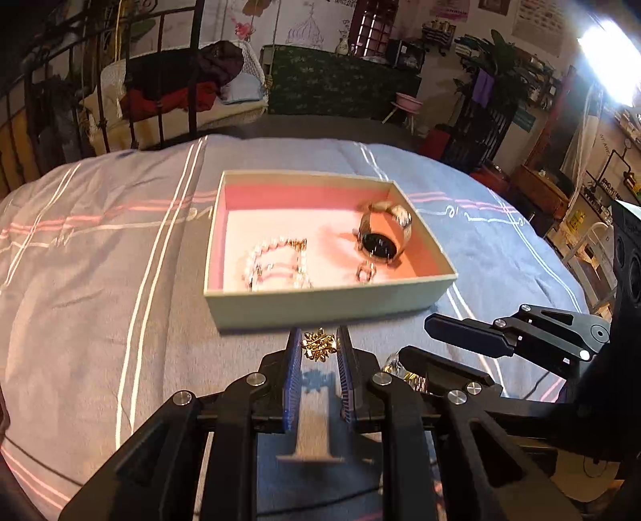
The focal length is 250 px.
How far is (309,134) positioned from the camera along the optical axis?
1.76 metres

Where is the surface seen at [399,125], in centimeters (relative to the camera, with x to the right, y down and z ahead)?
(99.3, -181.4, 258.1)

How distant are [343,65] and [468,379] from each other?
2767 millimetres

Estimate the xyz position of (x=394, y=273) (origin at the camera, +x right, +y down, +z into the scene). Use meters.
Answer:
(0.077, 0.003, 0.246)

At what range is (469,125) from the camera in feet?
5.06

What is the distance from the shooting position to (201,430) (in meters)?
0.06

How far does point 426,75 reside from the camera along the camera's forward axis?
2.21 m

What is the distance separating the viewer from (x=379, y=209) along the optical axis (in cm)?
22.7

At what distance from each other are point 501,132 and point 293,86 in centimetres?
217.2

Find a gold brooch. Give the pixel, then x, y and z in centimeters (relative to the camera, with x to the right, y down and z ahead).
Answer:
[319,345], at (-0.1, 4.1, 12.9)

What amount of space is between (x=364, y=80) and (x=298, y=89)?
786 millimetres

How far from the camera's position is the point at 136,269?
0.20m

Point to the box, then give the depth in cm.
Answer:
(321, 309), 17.4 cm

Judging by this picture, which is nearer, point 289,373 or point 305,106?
point 289,373

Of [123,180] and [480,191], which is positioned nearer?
[123,180]

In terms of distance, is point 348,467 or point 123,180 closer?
point 348,467

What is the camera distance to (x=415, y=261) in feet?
0.82

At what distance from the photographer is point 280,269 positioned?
22.0 cm

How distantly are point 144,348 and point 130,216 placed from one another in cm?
19.0
